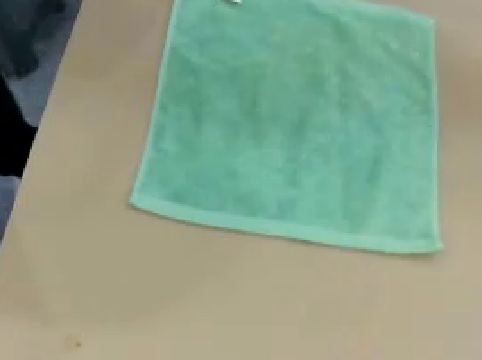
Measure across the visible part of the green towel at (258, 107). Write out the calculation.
True span ≈ 33.4 cm
Edges: (159, 91), (436, 138)
Span in pixels = √((436 − 159)² + (138 − 91)²) = 281 px
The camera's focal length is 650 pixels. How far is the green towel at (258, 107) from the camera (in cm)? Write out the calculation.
Depth = focal length × true span / span in pixels = 650 × 33.4 / 281 = 77.3 cm
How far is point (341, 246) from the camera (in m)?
0.668
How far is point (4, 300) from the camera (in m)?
0.662
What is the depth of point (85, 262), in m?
0.675
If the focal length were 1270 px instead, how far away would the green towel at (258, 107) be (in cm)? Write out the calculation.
Depth = focal length × true span / span in pixels = 1270 × 33.4 / 281 = 151.0 cm
